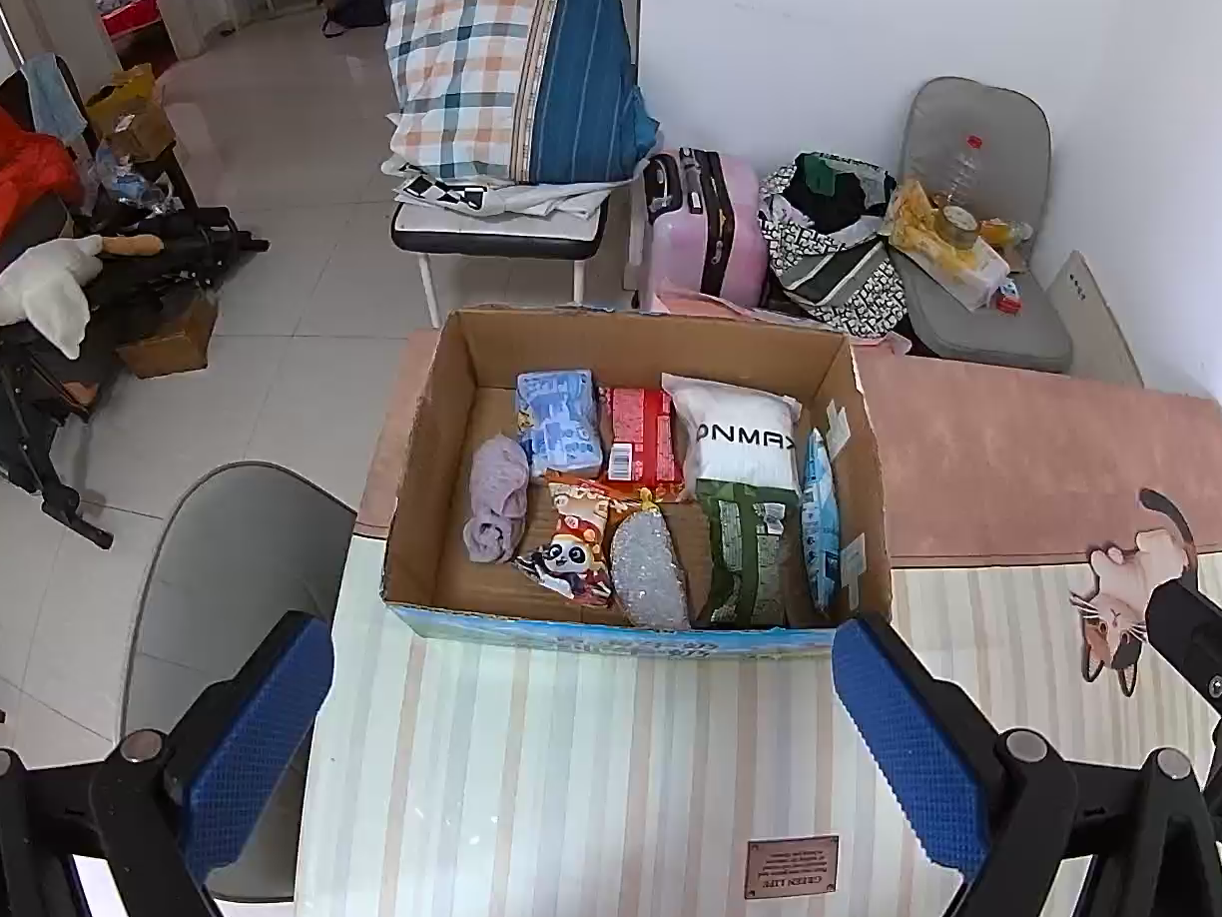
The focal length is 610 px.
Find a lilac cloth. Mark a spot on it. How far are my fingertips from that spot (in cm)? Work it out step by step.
Where the fingertips would meet: at (577, 595), depth ≈ 13.1 cm
Lilac cloth: at (500, 471), depth ≈ 47.6 cm
Forward = object depth − fingertip depth = 47.6 − 13.1 = 34.5 cm
Right of the fingertips ≈ -6.1 cm
Down from the fingertips ≈ -0.6 cm
Distance = √(forward² + right² + down²) = √(34.5² + (-6.1)² + (-0.6)²) = 35.0 cm
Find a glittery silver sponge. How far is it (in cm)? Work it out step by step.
Pixel: (650, 584)
Edge pixels: (613, 583), (677, 565)
Apparent span = √((677 − 613)² + (583 − 565)²) = 66 px
Real span ≈ 5.0 cm
Depth = focal length × real span ÷ apparent span = 610 × 5.0 ÷ 66 = 46.2 cm
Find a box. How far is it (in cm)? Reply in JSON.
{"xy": [178, 346], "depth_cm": 146.1}
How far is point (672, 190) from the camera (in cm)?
108.8
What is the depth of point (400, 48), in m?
1.02
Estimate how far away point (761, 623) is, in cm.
42.2
